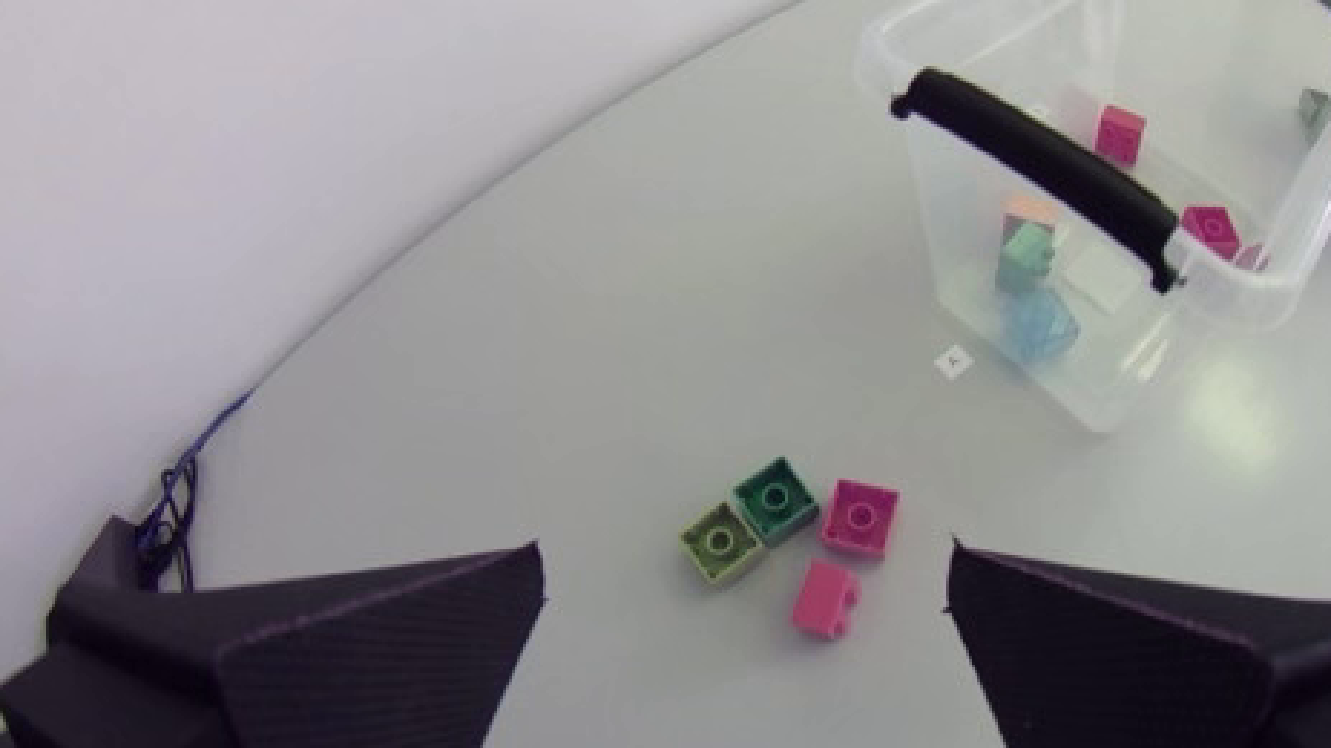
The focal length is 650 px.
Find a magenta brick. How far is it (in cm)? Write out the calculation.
Pixel: (832, 588)
Opposite edges: (816, 634), (839, 566)
Apparent span = √((839 − 816)² + (634 − 566)²) = 72 px
Physical span ≈ 3.3 cm
Depth = focal length × physical span ÷ apparent span = 650 × 3.3 ÷ 72 = 29.8 cm
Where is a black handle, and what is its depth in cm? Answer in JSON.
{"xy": [947, 99], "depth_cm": 20.0}
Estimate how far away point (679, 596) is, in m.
0.329
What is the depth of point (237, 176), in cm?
36.8
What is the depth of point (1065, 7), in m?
0.285
